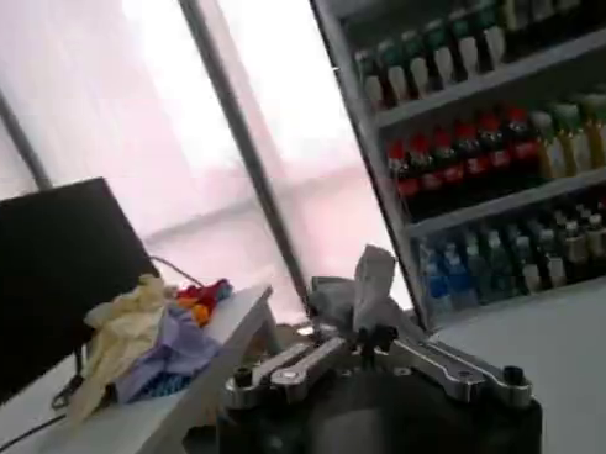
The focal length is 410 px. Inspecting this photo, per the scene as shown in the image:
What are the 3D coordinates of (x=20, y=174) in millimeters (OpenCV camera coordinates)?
(-1540, -286, 2375)

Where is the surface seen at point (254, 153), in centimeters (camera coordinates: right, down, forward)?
(-23.1, -36.1, 204.1)

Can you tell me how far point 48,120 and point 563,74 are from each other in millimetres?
2406

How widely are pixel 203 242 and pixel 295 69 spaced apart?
1.030 meters

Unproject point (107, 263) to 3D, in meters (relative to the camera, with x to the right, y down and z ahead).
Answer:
(-0.446, 0.084, 0.980)

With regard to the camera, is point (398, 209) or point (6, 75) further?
point (6, 75)

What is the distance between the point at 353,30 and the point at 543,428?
58.05 inches

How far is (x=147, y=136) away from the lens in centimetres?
215.5

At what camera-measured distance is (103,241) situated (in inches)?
38.96

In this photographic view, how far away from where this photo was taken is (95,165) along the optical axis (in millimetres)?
2271

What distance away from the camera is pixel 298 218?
2.099 metres

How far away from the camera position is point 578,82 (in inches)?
52.82

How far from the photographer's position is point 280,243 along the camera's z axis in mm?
2118

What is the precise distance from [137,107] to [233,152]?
53.0 cm

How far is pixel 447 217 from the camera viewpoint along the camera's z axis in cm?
122.3

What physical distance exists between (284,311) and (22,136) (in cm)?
168.3

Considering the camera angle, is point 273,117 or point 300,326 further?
point 300,326

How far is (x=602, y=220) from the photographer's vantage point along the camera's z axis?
115.0cm

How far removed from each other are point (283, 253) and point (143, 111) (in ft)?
3.263

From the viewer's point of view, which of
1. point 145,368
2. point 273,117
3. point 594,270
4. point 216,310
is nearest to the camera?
point 145,368

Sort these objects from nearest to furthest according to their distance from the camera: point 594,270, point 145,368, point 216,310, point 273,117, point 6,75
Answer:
point 145,368, point 216,310, point 594,270, point 273,117, point 6,75

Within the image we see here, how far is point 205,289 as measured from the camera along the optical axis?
1.127 meters
